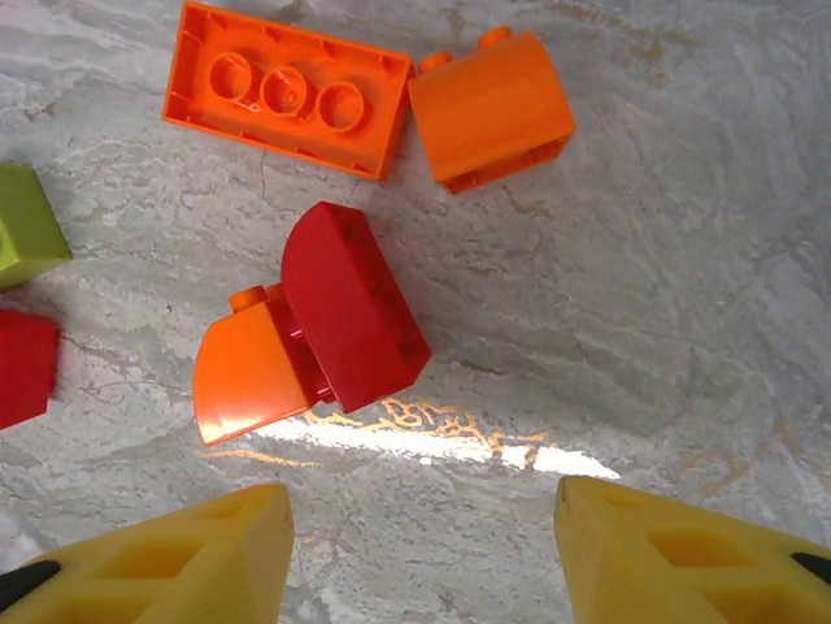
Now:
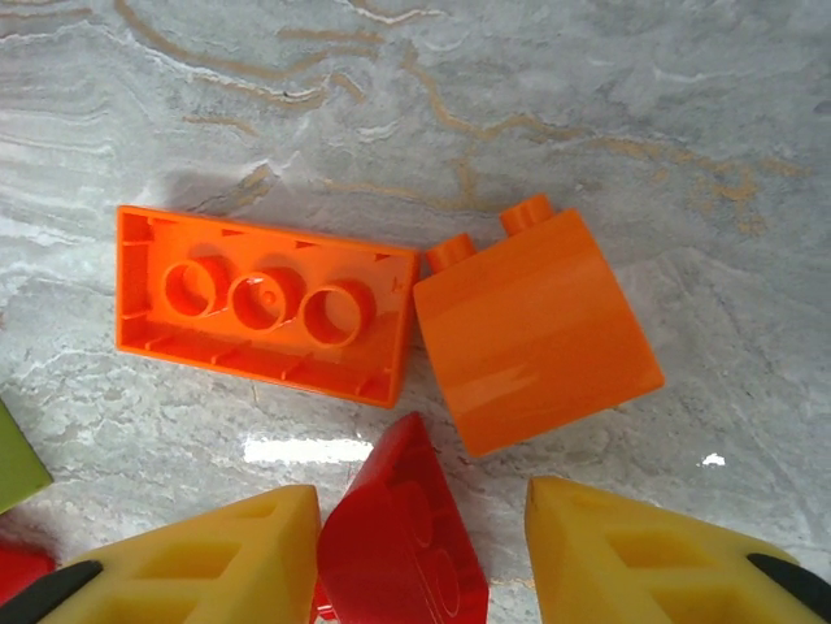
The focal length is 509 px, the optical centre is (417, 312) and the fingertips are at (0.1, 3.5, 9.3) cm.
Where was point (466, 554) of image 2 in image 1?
[412, 328]
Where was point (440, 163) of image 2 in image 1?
[438, 10]
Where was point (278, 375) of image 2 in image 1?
[291, 148]
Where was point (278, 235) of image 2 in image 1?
[308, 36]
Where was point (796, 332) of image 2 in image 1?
[681, 163]
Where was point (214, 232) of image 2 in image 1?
[257, 32]
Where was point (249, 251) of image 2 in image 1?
[282, 54]
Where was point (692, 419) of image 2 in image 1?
[602, 227]
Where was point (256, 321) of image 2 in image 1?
[279, 109]
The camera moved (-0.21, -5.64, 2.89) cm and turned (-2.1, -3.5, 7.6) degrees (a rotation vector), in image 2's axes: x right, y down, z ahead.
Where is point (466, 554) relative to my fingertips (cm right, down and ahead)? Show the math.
Match in image 1: (412, 328)
Lens distortion: small
With the camera's turn undone = (412, 328) rotated by (2.1, 3.5, -7.6) degrees = (444, 308)
Disparity in y = 308 - 554 = -246 px
Pixels from centre = 308 - 312 = -4 px
Depth = (focal length * move down - pixels from centre * move ahead) / disparity = (509 * (-5.64) - (-4) * 2.89) / (-246) = (-2870.76 - (-11.56)) / (-246) = -2859.2 / (-246) = 11.6 cm
Right of the camera = (x - centre x) * depth / focal length = (466 - 417) * 11.6 / 509 = 1.1 cm
Down from the camera = (y - centre y) * depth / focal length = (554 - 312) * 11.6 / 509 = 5.5 cm
Offset = (right, down, depth) - fingertips = (1.1, 5.5, 11.6) - (0.1, 3.5, 9.3) = (1.0, 2.0, 2.3) cm
Between the fingers? no
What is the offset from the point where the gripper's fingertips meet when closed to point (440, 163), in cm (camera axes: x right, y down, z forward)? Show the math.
Match in image 1: (438, 10)
Lens distortion: small
With the camera's turn undone = (438, 10) rotated by (2.1, 3.5, -7.6) degrees = (428, -19)
Disparity in y = -19 - 163 = -182 px
Pixels from centre = -19 - 312 = -331 px
Depth = (focal length * move down - pixels from centre * move ahead) / disparity = (509 * (-5.64) - (-331) * 2.89) / (-182) = (-2870.76 - (-956.59)) / (-182) = -1914.17 / (-182) = 10.5 cm
Right of the camera = (x - centre x) * depth / focal length = (440 - 417) * 10.5 / 509 = 0.5 cm
Down from the camera = (y - centre y) * depth / focal length = (163 - 312) * 10.5 / 509 = -3.1 cm
Offset = (right, down, depth) - fingertips = (0.5, -3.1, 10.5) - (0.1, 3.5, 9.3) = (0.4, -6.6, 1.2) cm
Between the fingers? no
